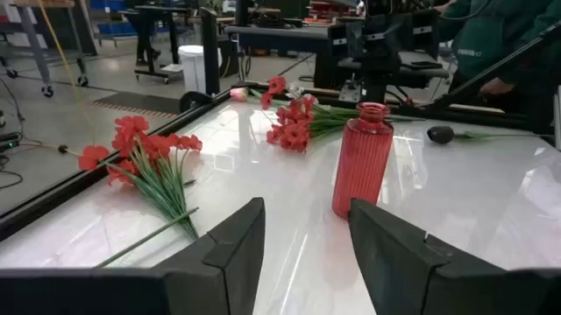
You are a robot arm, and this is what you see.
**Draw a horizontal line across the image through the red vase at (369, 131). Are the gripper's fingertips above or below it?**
below

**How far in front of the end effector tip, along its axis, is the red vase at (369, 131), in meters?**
0.195 m

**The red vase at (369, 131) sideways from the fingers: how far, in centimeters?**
8.0 cm right

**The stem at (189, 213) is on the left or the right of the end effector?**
left

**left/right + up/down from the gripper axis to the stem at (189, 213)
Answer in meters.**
0.117 m left, 0.111 m down

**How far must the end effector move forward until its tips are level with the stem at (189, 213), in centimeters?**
18.5 cm

